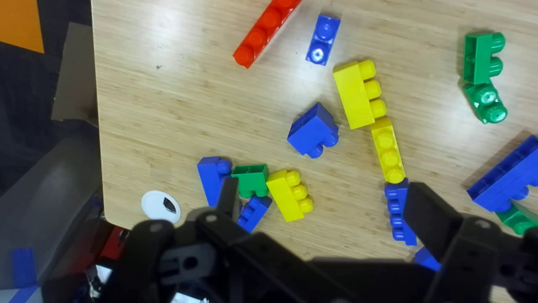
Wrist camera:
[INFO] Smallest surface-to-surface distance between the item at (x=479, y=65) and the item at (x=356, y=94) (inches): 4.3 inches
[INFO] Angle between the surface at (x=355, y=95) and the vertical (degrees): 88 degrees
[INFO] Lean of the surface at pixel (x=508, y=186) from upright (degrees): 87 degrees
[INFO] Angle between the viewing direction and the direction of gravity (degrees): 30 degrees
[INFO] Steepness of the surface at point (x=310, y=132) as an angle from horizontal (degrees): 4 degrees
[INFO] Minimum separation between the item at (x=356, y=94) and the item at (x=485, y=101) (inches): 4.1 inches
